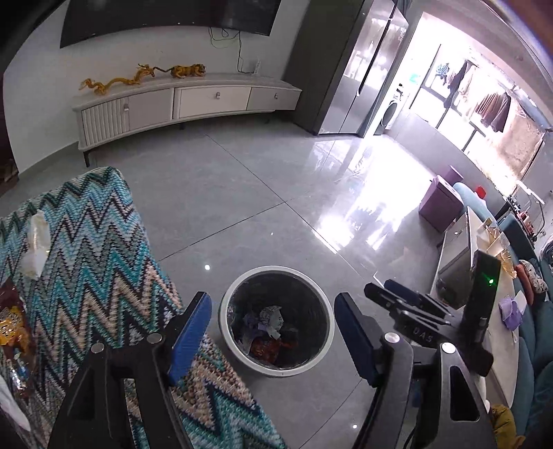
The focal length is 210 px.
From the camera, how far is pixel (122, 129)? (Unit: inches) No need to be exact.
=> 35 in.
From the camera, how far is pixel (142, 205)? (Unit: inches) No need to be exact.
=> 32 in.
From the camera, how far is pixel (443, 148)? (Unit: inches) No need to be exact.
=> 95 in.
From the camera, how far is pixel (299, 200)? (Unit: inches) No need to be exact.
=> 44 in.
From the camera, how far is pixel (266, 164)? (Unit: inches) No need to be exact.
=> 49 in.
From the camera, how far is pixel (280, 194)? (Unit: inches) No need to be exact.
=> 43 in.
